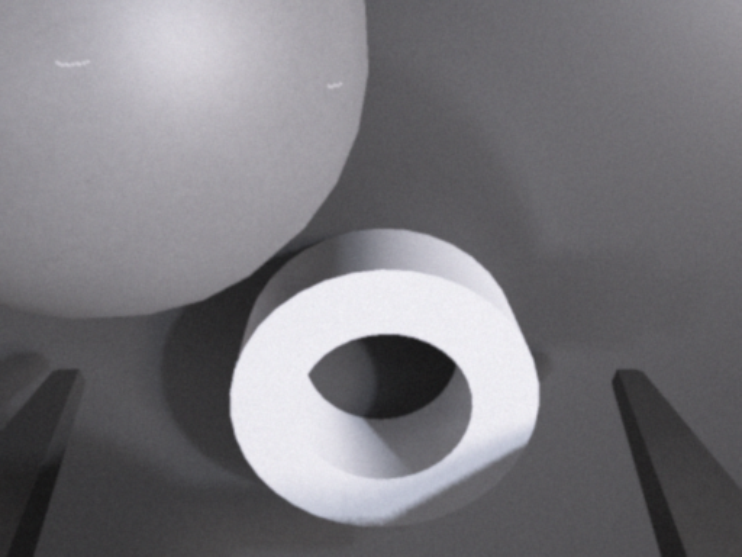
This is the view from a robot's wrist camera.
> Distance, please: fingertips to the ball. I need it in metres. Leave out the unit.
0.077
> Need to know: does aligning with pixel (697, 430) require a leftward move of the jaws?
no
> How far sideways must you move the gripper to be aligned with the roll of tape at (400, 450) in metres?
right: 0.010
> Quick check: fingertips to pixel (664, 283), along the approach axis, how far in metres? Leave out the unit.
0.017
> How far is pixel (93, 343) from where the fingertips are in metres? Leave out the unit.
0.054
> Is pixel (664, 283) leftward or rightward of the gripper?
right
